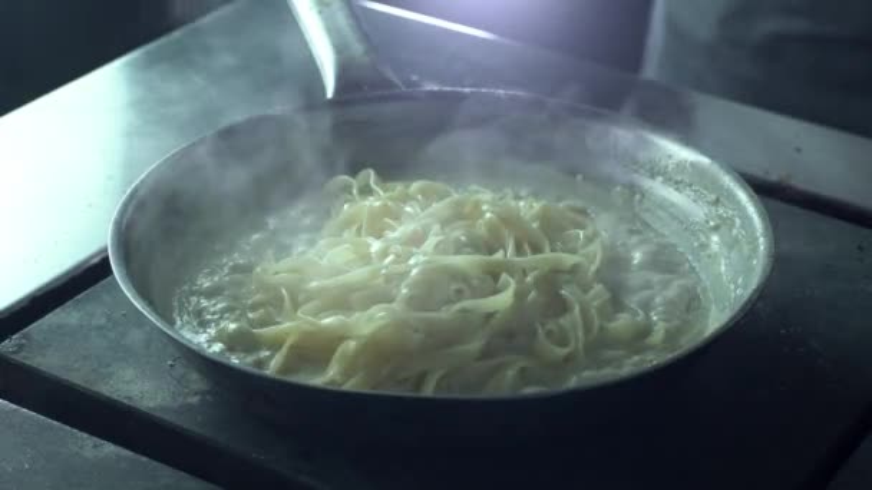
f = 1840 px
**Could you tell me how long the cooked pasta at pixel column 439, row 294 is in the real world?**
roughly 7.5 in

